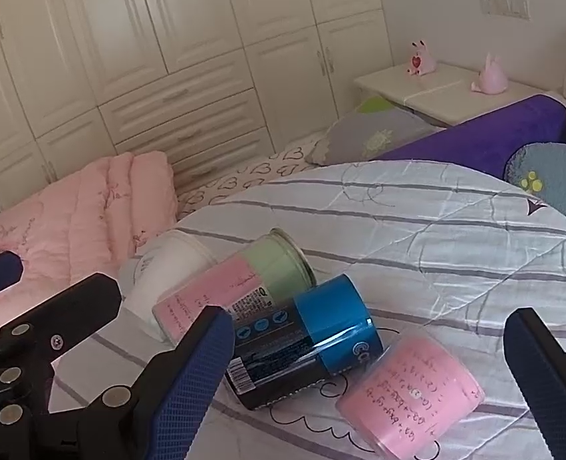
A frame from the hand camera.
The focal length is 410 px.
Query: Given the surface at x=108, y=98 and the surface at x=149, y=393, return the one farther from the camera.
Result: The surface at x=108, y=98
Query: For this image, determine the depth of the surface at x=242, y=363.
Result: Approximately 264 mm
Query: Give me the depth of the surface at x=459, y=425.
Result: Approximately 224 mm
